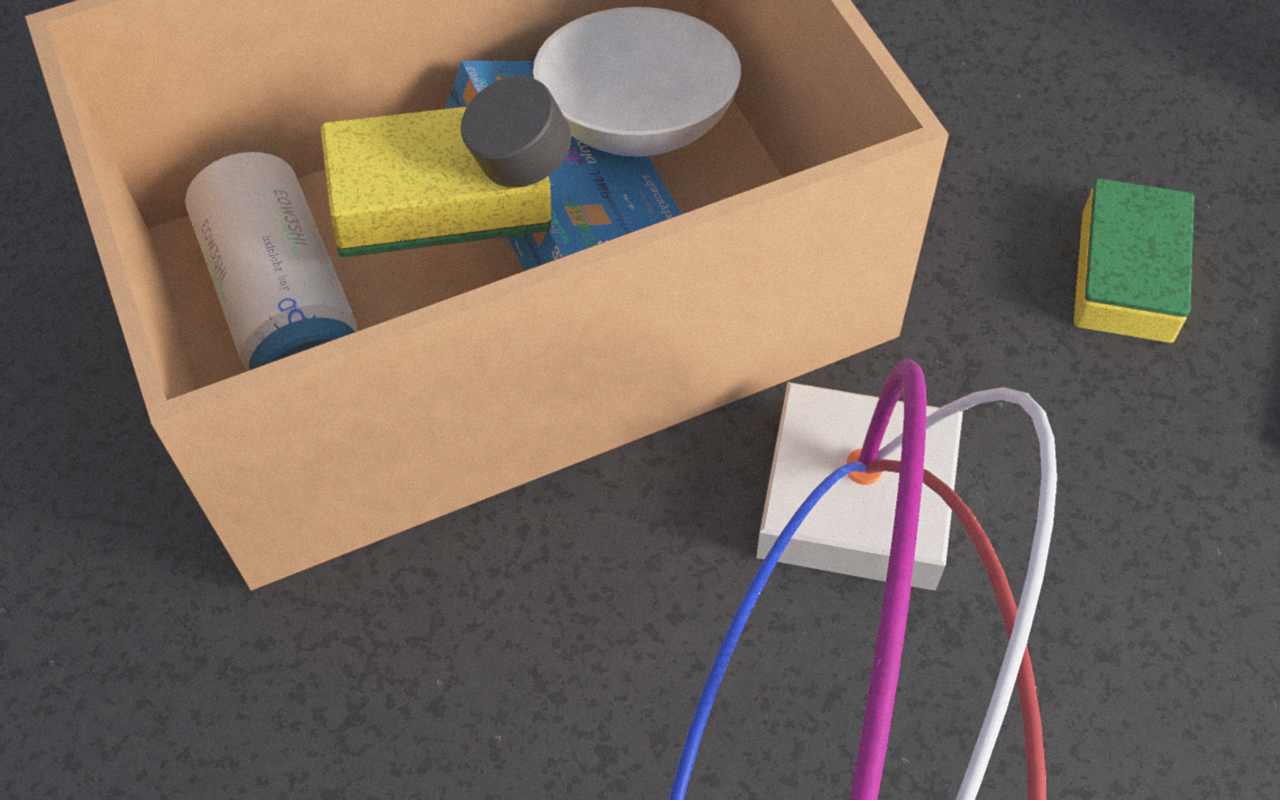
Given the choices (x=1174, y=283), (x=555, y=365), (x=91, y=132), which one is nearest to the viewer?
(x=555, y=365)

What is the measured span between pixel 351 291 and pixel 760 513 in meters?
0.27

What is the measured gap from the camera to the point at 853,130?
0.76 metres

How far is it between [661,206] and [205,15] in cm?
26.4

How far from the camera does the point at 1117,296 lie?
31.51 inches

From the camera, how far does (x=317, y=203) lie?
880 millimetres

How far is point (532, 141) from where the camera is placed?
0.71 metres

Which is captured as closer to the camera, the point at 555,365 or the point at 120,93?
the point at 555,365

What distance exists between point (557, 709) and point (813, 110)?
350mm

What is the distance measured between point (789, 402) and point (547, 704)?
20.0cm

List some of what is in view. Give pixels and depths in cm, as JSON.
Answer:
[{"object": "jar", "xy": [266, 258], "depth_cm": 77.9}, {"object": "sponge", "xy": [419, 186], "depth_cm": 74.4}]

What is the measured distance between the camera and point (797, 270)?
723 millimetres

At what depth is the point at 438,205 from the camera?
2.428 ft

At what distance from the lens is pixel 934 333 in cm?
82.8

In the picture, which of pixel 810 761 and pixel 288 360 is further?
pixel 810 761

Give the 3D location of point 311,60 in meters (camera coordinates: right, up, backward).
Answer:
(-0.185, 0.191, -0.820)

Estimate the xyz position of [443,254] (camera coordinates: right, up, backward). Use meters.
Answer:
(-0.116, 0.086, -0.858)

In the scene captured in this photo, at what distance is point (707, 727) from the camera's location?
710 mm
